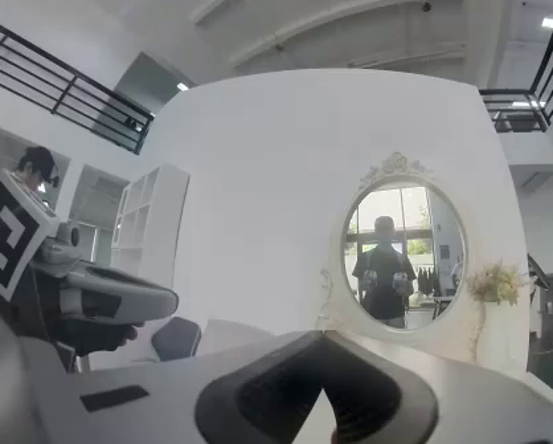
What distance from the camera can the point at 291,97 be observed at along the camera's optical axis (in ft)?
3.88

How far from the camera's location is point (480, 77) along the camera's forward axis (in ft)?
6.85

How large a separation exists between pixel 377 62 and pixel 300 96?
376.4 centimetres

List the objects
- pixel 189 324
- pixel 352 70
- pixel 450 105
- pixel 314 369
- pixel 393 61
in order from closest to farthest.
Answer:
pixel 314 369 < pixel 450 105 < pixel 352 70 < pixel 189 324 < pixel 393 61

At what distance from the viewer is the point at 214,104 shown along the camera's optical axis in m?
1.81

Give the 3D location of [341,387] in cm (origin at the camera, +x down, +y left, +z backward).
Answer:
(8.2, -2.8, -7.6)

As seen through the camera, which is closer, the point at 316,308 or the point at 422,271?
the point at 422,271

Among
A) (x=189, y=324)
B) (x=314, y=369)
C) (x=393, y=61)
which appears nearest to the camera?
(x=314, y=369)

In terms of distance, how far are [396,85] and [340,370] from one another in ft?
3.89

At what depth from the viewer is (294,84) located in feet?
4.00

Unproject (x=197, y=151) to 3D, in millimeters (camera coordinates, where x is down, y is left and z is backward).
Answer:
(-589, 682, -1681)

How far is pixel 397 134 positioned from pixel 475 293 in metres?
0.70

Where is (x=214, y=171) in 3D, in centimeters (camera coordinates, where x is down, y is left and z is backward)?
(-35.3, 44.2, -143.0)

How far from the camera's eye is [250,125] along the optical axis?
1.34 m

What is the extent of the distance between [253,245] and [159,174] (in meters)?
0.96

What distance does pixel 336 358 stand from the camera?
83 millimetres

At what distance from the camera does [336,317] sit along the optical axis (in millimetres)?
666

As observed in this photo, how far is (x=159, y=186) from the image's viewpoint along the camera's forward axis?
56.02 inches

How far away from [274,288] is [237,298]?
24.4 cm

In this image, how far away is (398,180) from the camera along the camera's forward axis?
667mm

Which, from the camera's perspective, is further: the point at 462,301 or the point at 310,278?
the point at 310,278

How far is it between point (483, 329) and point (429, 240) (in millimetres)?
355

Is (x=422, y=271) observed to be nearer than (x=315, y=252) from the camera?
Yes
